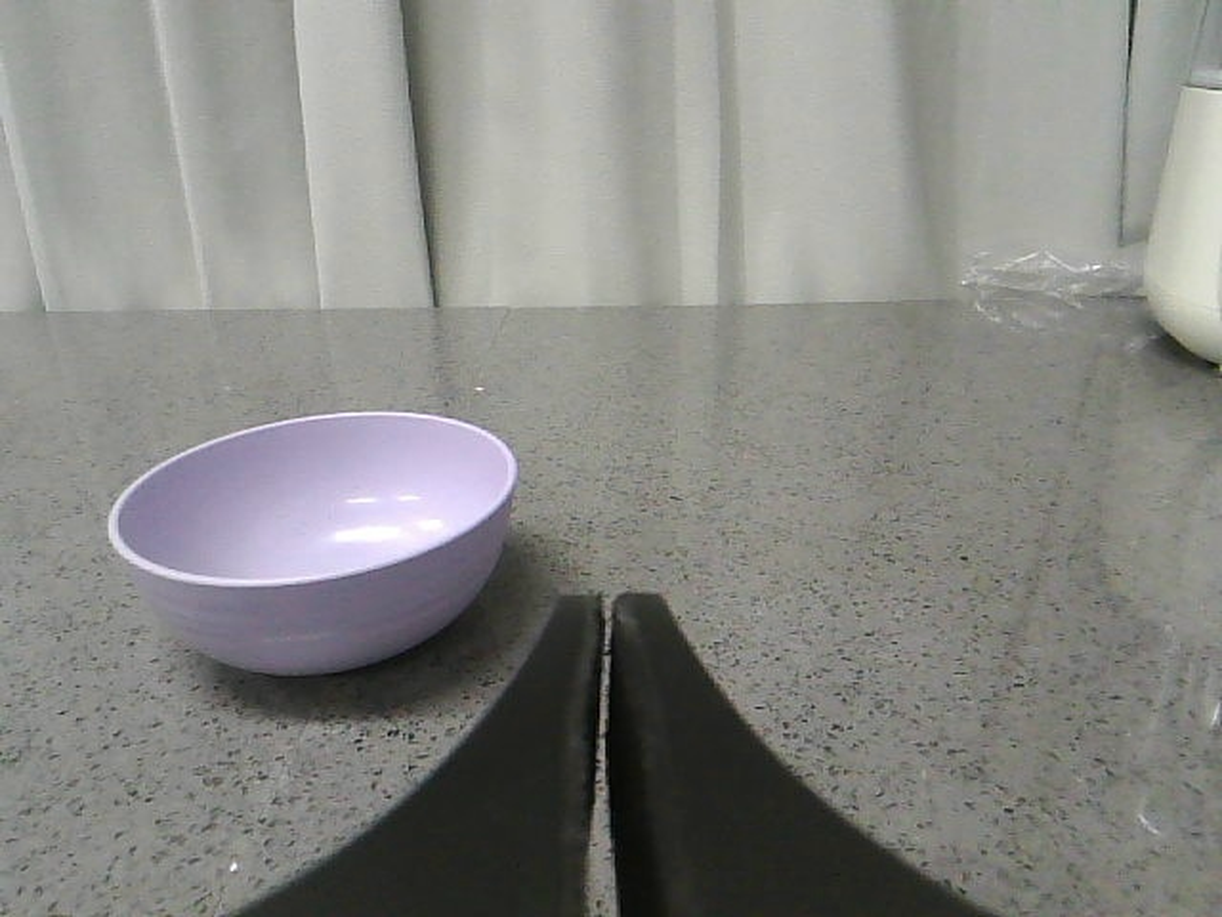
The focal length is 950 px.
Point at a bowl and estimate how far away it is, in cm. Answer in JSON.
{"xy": [316, 537], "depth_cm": 37.3}
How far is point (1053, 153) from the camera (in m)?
0.749
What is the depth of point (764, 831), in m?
0.070
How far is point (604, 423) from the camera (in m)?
0.538
